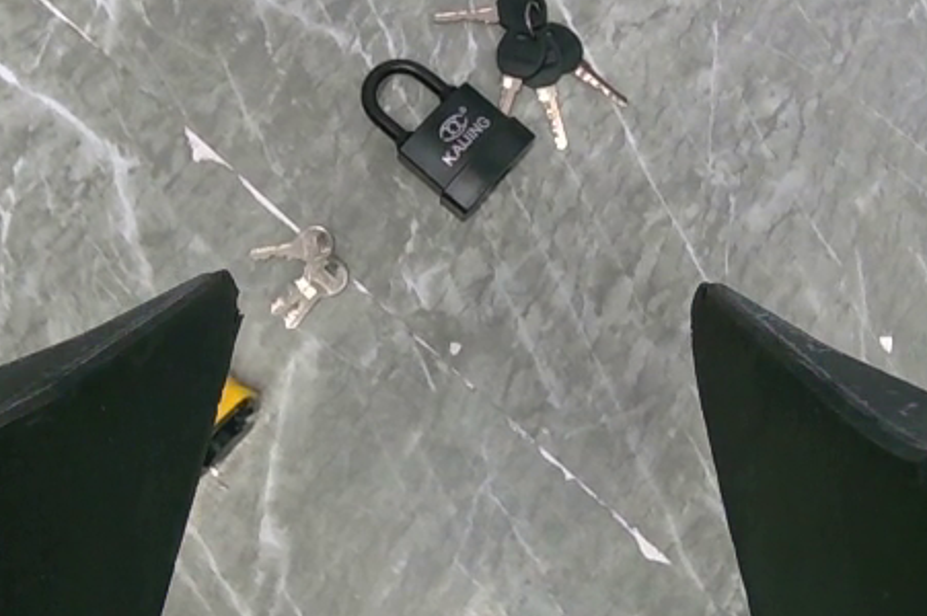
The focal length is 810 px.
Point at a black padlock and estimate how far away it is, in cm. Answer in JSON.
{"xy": [467, 144], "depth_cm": 40.3}
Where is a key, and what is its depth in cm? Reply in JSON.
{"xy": [518, 11], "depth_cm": 44.6}
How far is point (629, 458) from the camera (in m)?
0.408
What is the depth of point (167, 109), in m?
0.406
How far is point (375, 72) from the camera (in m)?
0.422
